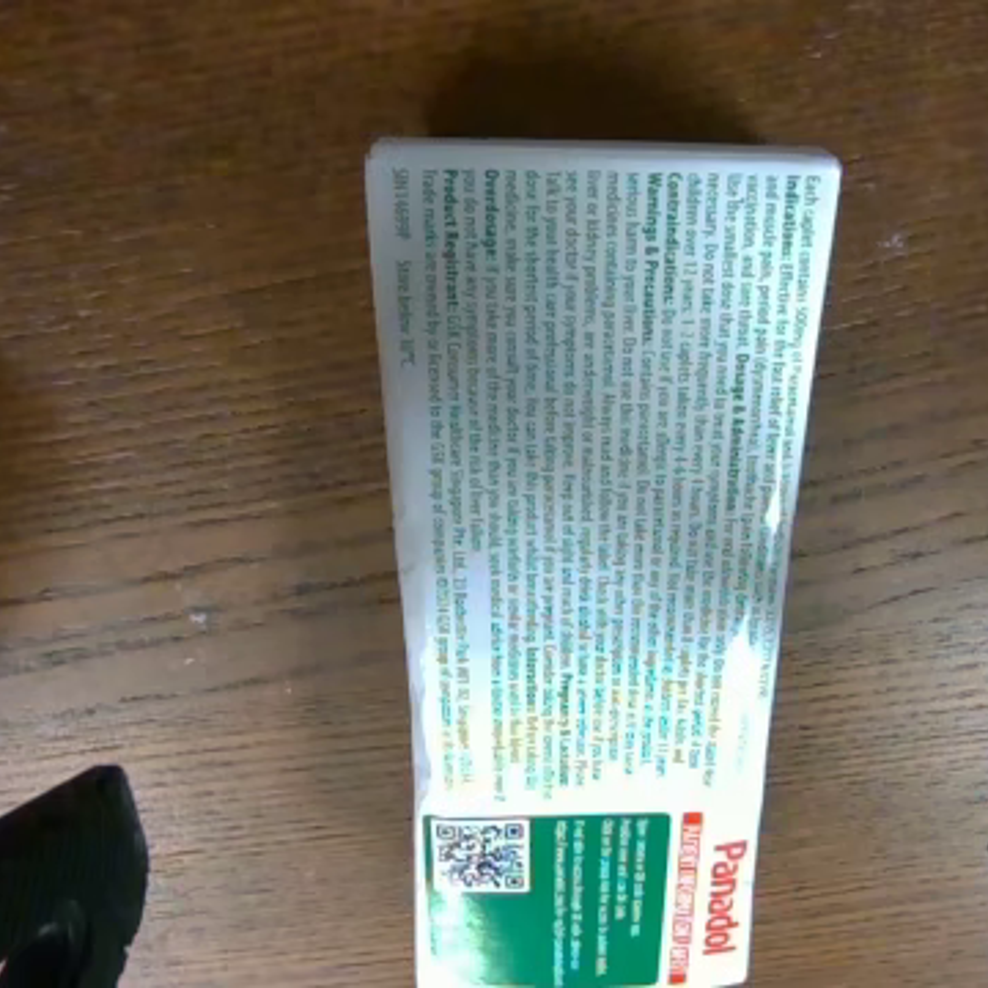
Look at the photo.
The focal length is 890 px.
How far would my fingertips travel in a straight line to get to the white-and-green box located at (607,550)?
The fingertips are 30 mm from the white-and-green box located at (607,550).
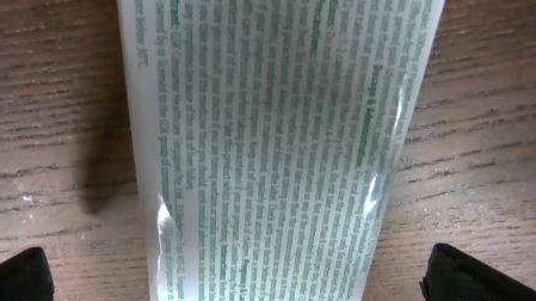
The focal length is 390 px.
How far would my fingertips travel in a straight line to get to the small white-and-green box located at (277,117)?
The fingertips are 47 mm from the small white-and-green box located at (277,117).
